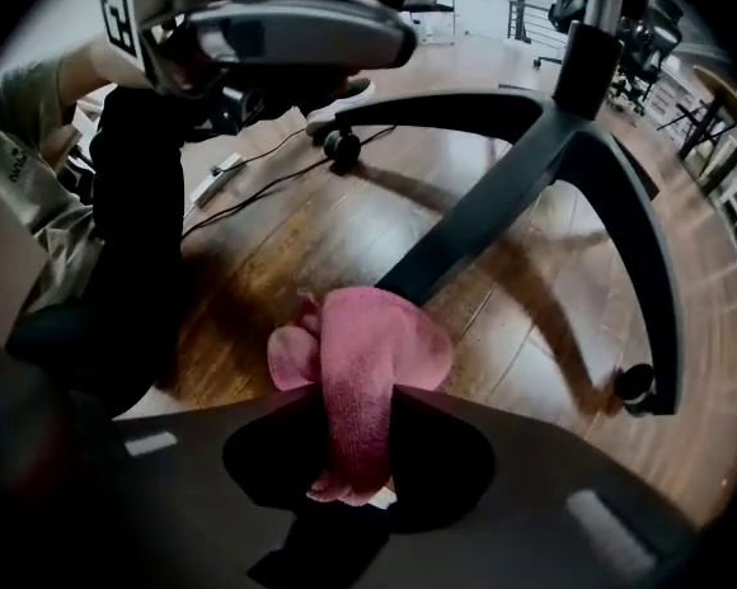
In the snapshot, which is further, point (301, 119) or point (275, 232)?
point (301, 119)

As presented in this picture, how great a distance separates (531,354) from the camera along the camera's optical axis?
0.18 metres

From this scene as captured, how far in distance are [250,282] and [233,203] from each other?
249mm

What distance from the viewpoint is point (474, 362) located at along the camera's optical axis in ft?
0.63

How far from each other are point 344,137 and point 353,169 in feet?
0.20

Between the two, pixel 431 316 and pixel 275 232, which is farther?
pixel 275 232

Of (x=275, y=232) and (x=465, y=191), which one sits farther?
(x=275, y=232)

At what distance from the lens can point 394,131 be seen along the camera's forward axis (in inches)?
13.86

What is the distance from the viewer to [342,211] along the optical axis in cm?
29.5

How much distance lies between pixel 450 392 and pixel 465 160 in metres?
0.38

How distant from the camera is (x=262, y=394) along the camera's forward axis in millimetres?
221

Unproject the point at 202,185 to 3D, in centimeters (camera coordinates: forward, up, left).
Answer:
(39.6, 30.9, 47.4)

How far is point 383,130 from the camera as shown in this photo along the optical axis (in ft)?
1.18

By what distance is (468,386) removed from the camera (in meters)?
0.18

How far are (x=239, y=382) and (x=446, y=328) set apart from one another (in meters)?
0.29

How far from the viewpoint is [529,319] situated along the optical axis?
192 millimetres

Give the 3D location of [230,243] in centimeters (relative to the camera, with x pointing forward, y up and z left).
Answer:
(32.5, 10.2, 27.4)

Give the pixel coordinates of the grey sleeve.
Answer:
(14,158)
